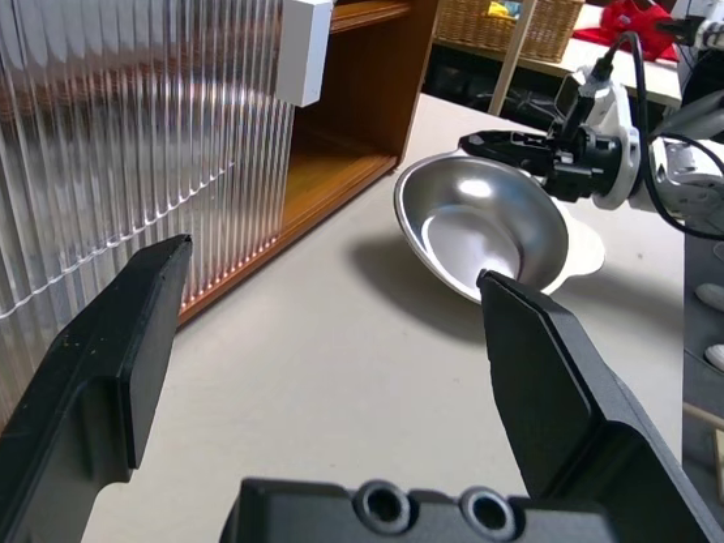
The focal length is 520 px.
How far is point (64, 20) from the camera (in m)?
0.18
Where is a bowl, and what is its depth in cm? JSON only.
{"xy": [472, 216], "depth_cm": 42.0}
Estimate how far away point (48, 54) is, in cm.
17.6
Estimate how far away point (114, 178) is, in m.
0.22
